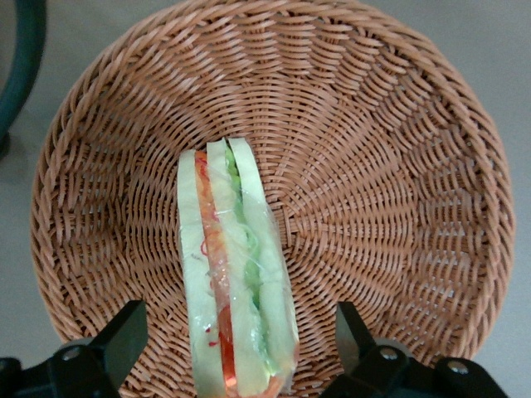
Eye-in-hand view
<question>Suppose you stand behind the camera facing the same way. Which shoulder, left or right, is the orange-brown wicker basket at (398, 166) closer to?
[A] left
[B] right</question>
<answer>[B] right</answer>
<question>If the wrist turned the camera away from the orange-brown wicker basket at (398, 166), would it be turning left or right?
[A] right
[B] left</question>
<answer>[B] left</answer>
